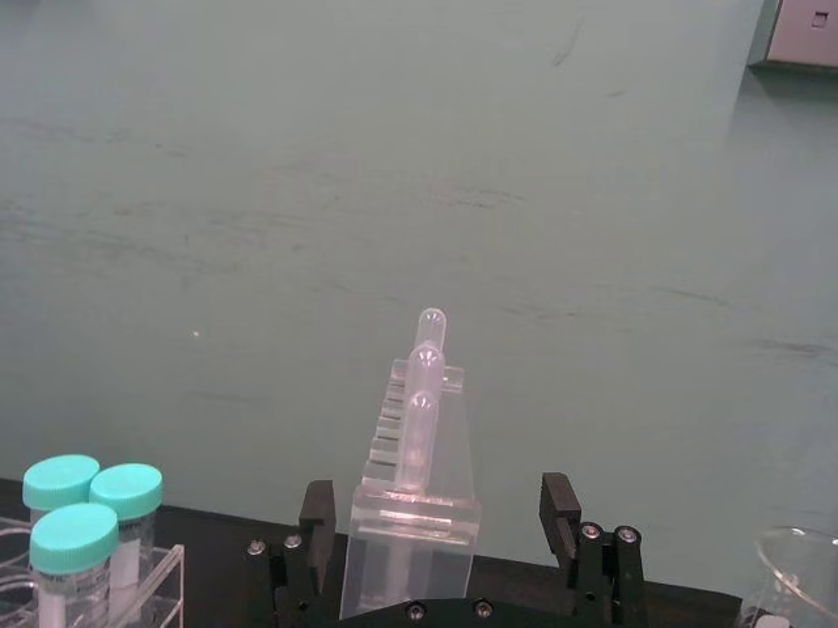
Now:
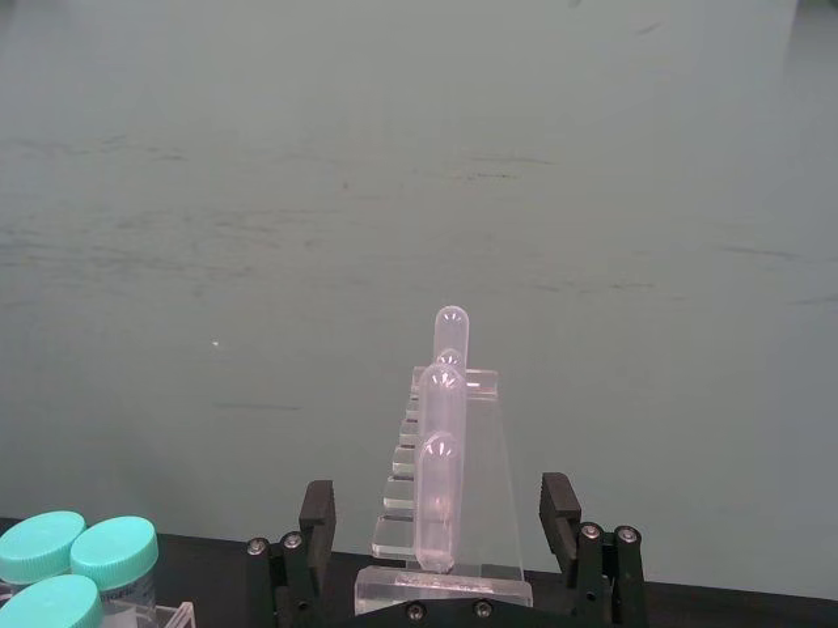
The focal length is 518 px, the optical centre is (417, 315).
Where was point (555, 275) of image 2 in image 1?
[519, 298]
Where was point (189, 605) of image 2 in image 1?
[180, 547]
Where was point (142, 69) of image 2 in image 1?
[157, 71]
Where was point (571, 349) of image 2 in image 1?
[527, 367]
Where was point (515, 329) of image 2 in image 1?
[478, 343]
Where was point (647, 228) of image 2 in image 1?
[602, 264]
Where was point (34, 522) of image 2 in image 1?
[56, 462]
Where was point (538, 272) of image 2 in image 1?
[504, 294]
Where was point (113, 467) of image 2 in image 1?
[78, 445]
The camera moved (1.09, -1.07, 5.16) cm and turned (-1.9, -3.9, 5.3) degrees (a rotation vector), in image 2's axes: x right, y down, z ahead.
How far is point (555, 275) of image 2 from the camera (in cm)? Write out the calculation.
Same point in image 1: (519, 298)
Lens distortion: small
With the camera's turn undone = (519, 298) rotated by (1.9, 3.9, -5.3) degrees = (554, 269)
Disparity in y = 269 − 275 = -6 px, too small to triangulate
Depth ≈ 56.7 cm
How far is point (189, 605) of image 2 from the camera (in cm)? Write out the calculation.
Same point in image 1: (180, 547)
Lens distortion: small
With the camera's turn undone = (180, 547) rotated by (1.9, 3.9, -5.3) degrees = (245, 539)
Disparity in y = 539 − 605 = -66 px
Pixels from centre = 539 − 315 = 224 px
Depth = (focal length × move down − pixels from centre × move ahead) / disparity = (518 × (-1.07) − 224 × 5.16) / (-66) = (-554.26 − 1155.84) / (-66) = -1710.1 / (-66) = 25.9 cm
